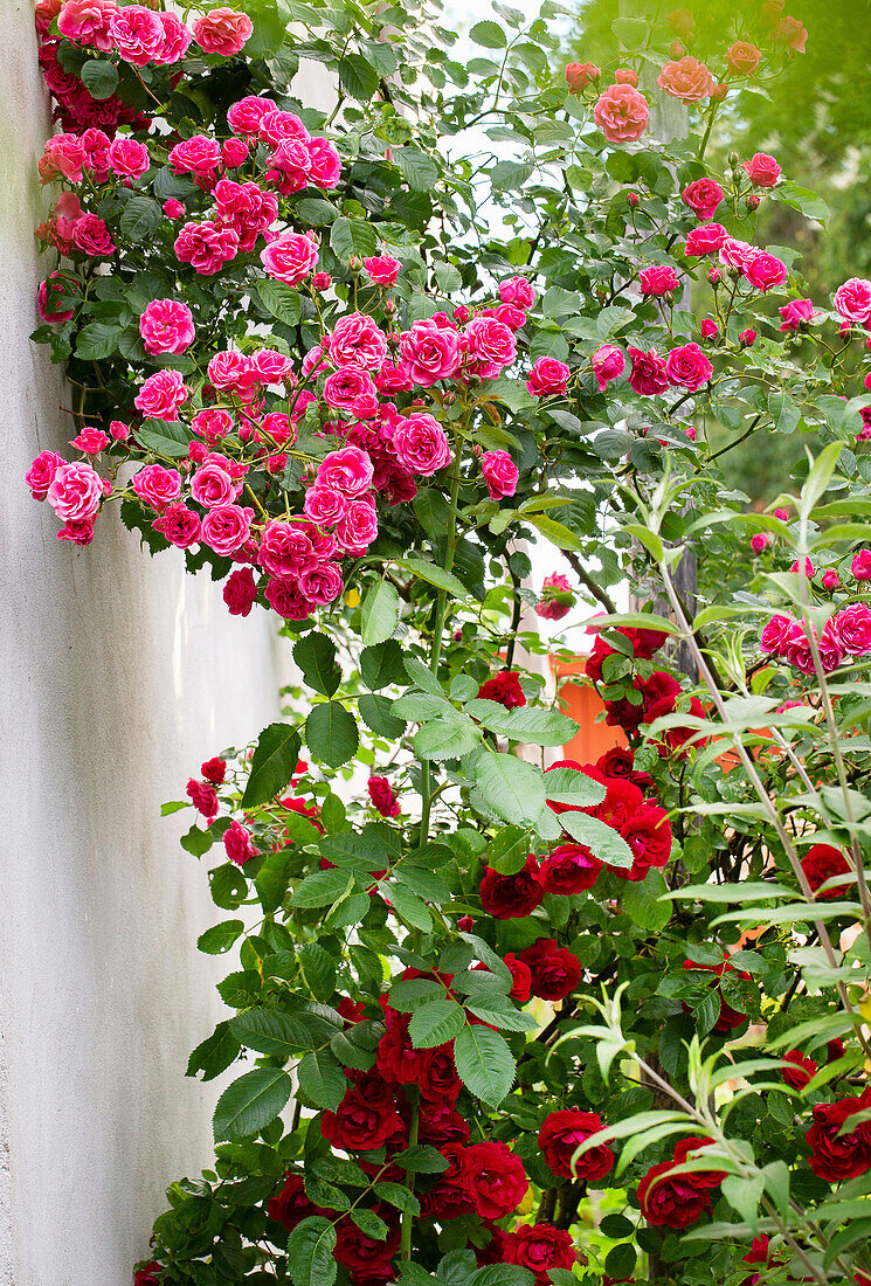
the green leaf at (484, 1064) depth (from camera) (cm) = 104.3
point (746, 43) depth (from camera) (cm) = 129.3
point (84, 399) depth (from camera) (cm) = 120.3
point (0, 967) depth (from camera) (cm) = 104.0
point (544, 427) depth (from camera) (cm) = 121.5
